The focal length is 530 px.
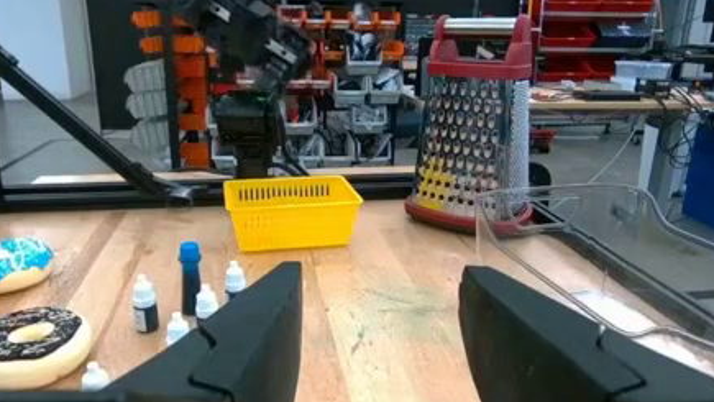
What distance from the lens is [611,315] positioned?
1.587 ft

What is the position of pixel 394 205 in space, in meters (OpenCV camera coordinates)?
(0.052, 0.007, 0.761)

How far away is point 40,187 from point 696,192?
339.2cm

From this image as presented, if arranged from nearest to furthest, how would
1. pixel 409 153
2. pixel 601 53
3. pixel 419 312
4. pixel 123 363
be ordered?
pixel 123 363 → pixel 419 312 → pixel 409 153 → pixel 601 53

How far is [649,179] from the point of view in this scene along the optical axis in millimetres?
3044

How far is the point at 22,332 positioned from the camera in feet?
1.229

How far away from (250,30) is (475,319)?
48.7cm

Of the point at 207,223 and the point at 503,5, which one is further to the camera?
the point at 503,5

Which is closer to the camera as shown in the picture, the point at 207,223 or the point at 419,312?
the point at 419,312

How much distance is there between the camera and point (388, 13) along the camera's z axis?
2.240m

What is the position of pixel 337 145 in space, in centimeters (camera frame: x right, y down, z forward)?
(-9.2, -25.1, 238.6)

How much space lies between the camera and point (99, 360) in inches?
15.69

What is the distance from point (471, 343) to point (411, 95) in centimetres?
228.4

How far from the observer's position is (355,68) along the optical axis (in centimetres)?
223.4

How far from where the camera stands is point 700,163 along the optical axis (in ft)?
10.134

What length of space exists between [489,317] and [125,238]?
60.8 centimetres

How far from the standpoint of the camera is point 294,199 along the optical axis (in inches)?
25.84
